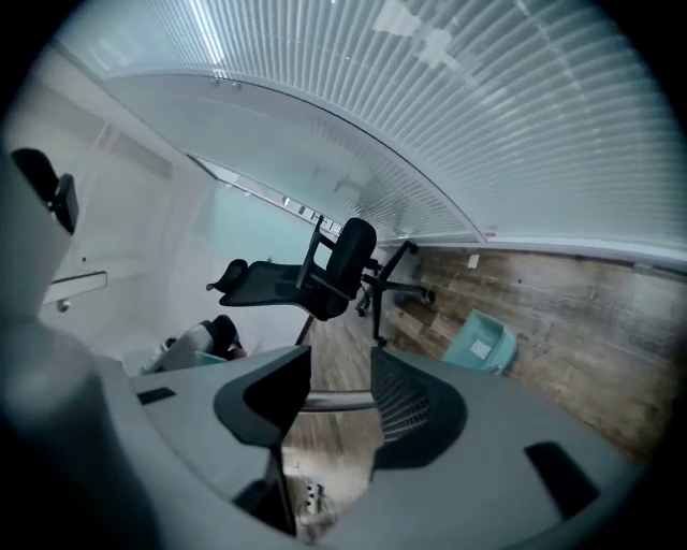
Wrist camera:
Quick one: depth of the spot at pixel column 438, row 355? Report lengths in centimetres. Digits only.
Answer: 63.5
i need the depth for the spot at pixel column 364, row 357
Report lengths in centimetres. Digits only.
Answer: 110.6
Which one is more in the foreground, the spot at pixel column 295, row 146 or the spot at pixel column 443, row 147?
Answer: spot at pixel column 443, row 147
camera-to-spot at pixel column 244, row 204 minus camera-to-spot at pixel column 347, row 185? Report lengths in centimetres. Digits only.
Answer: 138.7
